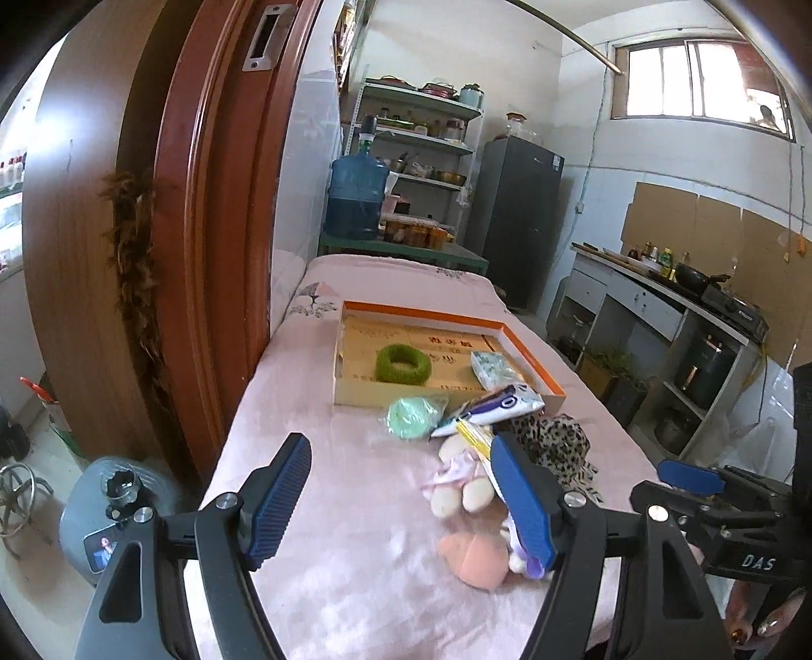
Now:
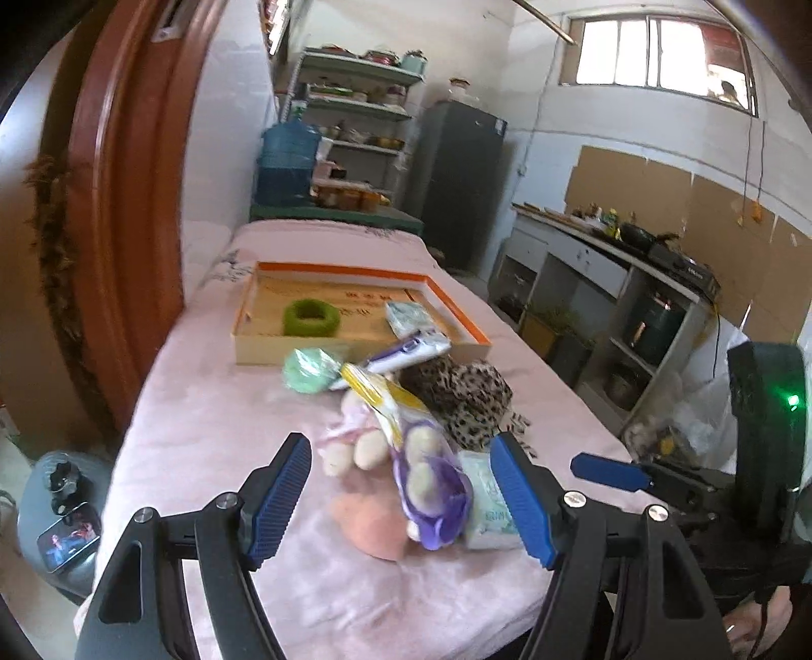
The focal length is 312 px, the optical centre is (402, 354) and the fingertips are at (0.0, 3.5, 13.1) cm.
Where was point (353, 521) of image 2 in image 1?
[462, 557]
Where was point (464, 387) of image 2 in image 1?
[550, 439]
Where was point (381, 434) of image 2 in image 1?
[488, 482]
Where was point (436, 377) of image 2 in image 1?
[526, 429]
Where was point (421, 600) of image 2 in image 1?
[508, 622]
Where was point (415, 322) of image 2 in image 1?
[499, 373]
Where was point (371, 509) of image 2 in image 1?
[477, 547]
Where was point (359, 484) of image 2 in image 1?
[458, 524]
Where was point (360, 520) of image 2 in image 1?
[468, 556]
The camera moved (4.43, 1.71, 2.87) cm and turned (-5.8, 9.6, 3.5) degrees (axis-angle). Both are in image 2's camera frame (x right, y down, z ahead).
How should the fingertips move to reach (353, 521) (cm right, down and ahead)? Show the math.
Same point in image 1: (462, 557)
Lens distortion: too large to triangulate
Depth by eye ≈ 15.8 cm
Right of the camera ≈ -2.8 cm
Down from the camera ≈ 9.5 cm
From the fingertips = (right, down, depth) − fingertips = (-2.8, 9.5, 15.8) − (0.0, 3.5, 13.1) = (-2.8, 6.0, 2.7) cm
Would the fingertips close on that exact spot? no
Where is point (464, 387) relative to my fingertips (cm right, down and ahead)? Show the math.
Same point in image 1: (550, 439)
Lens distortion: too large to triangulate
Depth by eye ≈ 25.6 cm
Right of the camera = (x − centre x) × depth / focal length = (464 − 402) × 25.6 / 312 = 5.1 cm
Down from the camera = (y − centre y) × depth / focal length = (387 − 354) × 25.6 / 312 = 2.7 cm
From the fingertips = (right, down, depth) − fingertips = (5.1, 2.7, 25.6) − (0.0, 3.5, 13.1) = (5.1, -0.8, 12.5) cm
Would the fingertips close on that exact spot? no
